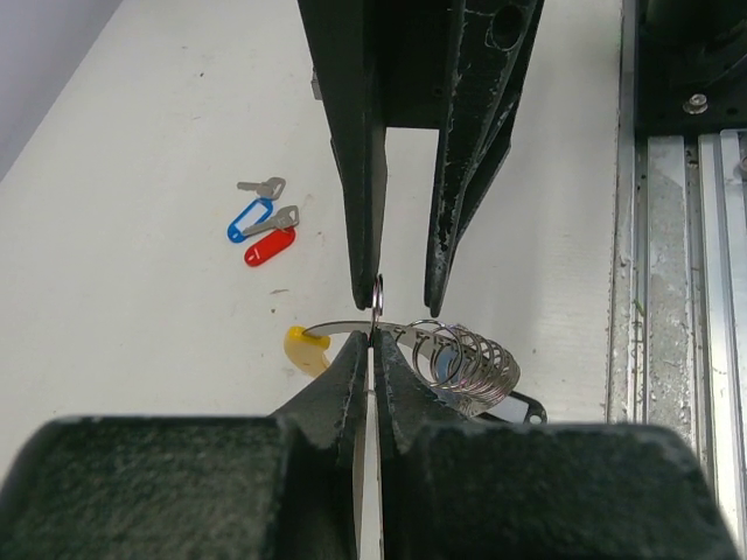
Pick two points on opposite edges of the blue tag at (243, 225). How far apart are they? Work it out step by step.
True size: about 4.8 cm
Endpoints: (230, 239), (269, 200)
Apparent size = sqrt((269 - 230)^2 + (239 - 200)^2) = 55 px
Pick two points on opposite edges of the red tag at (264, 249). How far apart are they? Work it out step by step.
True size: about 4.9 cm
Endpoints: (245, 262), (294, 230)
Apparent size = sqrt((294 - 245)^2 + (262 - 230)^2) = 59 px
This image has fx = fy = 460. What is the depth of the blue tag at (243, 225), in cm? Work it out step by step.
Depth = focal length * true size / apparent size = 460 * 4.8 / 55 = 40.1 cm
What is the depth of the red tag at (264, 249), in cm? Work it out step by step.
Depth = focal length * true size / apparent size = 460 * 4.9 / 59 = 38.2 cm
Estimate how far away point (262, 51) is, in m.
0.518
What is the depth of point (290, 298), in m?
0.352
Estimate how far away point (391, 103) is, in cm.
16.8
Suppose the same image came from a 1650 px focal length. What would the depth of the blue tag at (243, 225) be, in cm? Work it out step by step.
Depth = focal length * true size / apparent size = 1650 * 4.8 / 55 = 144.0 cm
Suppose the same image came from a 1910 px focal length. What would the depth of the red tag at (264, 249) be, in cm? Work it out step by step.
Depth = focal length * true size / apparent size = 1910 * 4.9 / 59 = 158.6 cm
